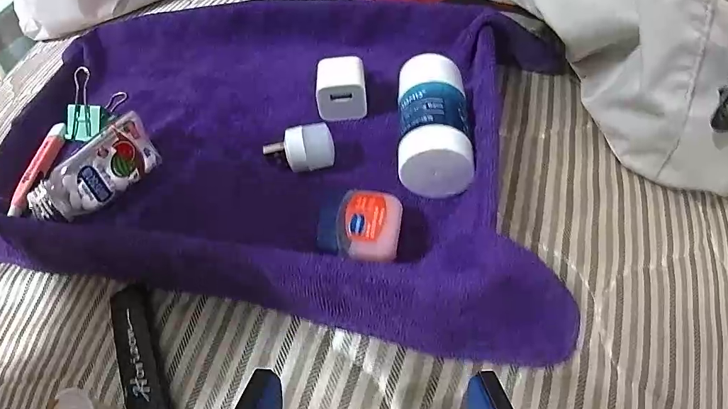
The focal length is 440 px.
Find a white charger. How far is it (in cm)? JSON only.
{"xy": [339, 82], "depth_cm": 22.1}
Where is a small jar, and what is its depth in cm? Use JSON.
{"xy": [434, 152], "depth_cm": 18.5}
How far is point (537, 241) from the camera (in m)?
0.204
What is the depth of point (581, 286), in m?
0.190
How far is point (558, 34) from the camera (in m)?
0.185
